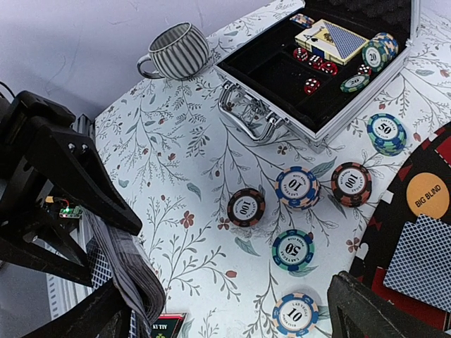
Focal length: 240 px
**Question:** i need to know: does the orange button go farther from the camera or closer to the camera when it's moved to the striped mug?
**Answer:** farther

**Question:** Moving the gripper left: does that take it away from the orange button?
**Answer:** yes

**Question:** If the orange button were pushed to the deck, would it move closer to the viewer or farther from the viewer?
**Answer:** closer

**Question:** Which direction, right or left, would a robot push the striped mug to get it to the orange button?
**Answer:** right

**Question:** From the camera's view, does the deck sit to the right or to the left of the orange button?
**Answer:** left

